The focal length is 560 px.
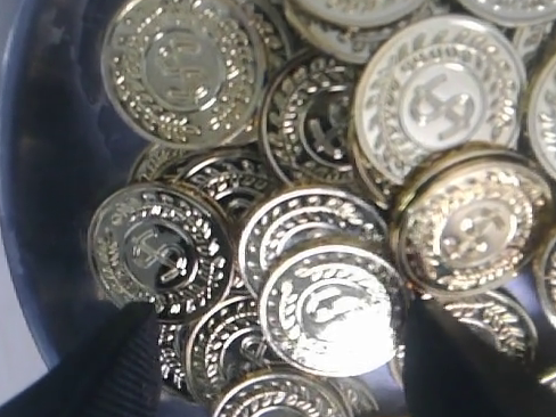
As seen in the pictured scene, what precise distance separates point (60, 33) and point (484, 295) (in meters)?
0.11

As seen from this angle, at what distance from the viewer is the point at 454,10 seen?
0.352ft

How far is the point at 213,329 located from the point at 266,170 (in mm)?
40

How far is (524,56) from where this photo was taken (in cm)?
10.9

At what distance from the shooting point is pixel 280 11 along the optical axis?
0.366 feet

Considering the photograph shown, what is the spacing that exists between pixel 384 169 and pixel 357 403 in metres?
0.06

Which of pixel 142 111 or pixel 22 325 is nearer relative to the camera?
pixel 142 111

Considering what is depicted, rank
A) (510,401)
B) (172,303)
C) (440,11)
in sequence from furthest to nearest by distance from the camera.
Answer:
(172,303)
(440,11)
(510,401)

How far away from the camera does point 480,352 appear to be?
92 mm

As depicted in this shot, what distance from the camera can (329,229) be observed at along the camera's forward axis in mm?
119

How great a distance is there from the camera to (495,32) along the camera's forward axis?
0.11m

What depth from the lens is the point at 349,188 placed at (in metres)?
0.12

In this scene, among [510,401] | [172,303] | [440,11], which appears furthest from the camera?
[172,303]

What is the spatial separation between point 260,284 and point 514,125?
62 mm

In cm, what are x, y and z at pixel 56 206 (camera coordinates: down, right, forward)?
(0.0, -4.9, 12.4)

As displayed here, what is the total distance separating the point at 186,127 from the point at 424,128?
4.9 cm

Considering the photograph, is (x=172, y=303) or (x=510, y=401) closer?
(x=510, y=401)

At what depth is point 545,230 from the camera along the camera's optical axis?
0.388 ft

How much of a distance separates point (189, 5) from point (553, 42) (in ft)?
0.23

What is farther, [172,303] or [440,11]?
[172,303]

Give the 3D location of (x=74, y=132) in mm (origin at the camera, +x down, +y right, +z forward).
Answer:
(-16, -44, 121)

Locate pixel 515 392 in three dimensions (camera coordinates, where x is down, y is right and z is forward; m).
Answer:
(0.026, 0.033, 0.081)

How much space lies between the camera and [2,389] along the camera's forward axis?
151 millimetres
